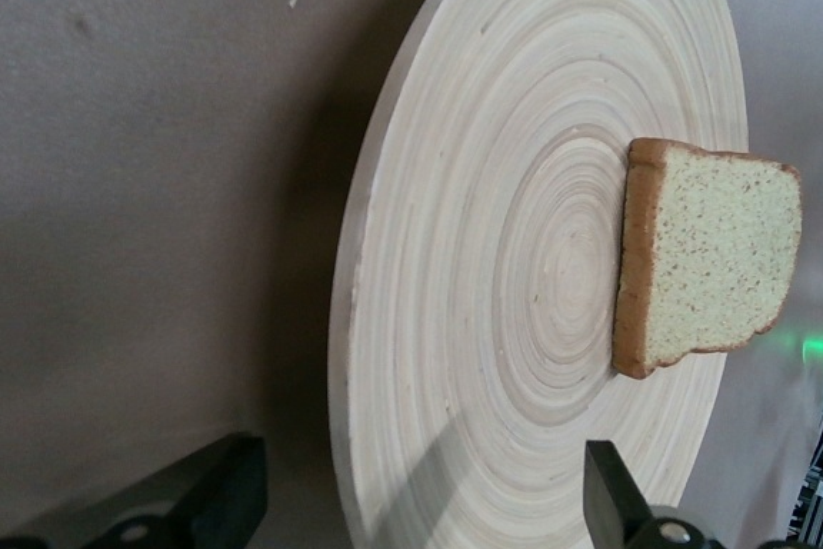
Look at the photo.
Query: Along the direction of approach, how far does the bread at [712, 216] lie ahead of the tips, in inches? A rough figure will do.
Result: Approx. 5 inches.
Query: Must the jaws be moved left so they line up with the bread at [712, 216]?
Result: Nope.
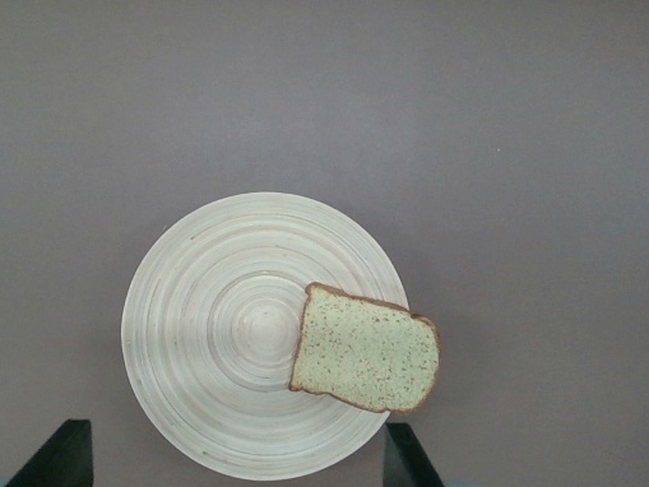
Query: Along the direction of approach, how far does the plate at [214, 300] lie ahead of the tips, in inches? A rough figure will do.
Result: Approx. 15 inches.
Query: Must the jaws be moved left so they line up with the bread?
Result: Nope.
